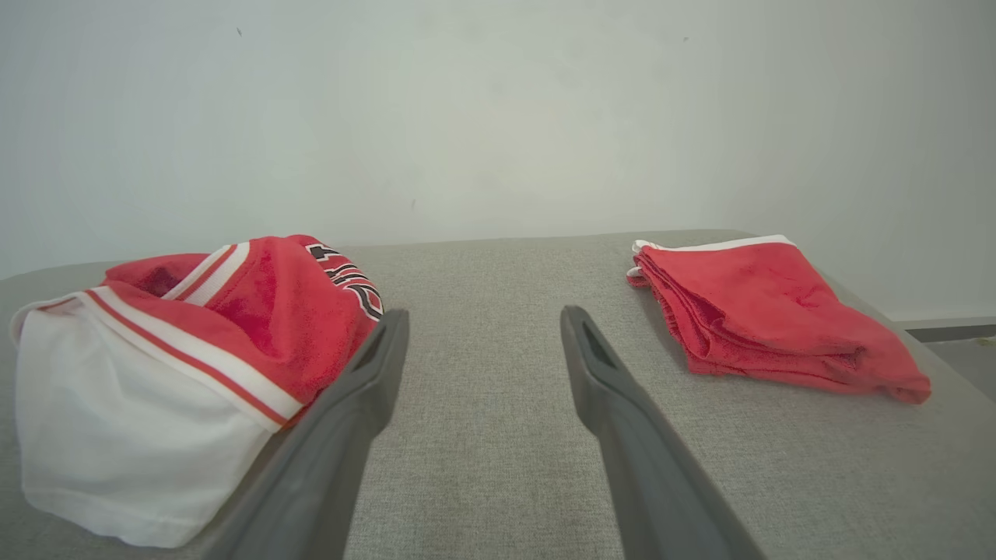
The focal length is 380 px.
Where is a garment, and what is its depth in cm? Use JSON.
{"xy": [177, 360], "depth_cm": 16.8}
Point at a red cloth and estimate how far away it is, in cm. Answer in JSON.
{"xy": [762, 325], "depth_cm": 23.1}
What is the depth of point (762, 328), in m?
0.227
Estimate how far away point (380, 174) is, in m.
0.562
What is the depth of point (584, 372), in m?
0.090
